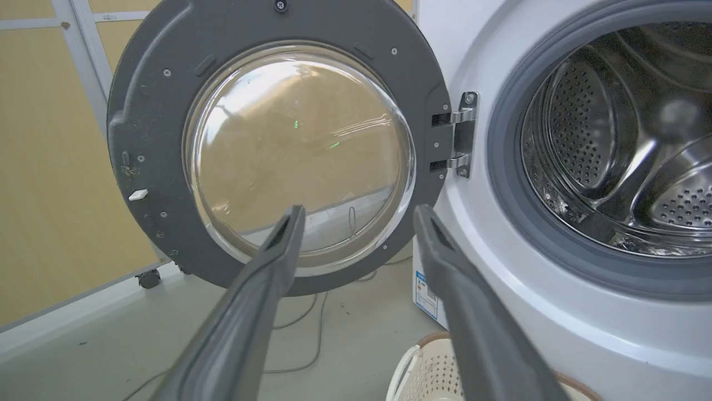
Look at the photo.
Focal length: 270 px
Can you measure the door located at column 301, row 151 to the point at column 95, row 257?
~88.4 cm

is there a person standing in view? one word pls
No

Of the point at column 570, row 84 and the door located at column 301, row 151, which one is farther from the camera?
the point at column 570, row 84

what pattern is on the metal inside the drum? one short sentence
It has lots of small round holes punched in it.

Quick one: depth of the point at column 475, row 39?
~38.6 cm

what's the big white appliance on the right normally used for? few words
washing clothes

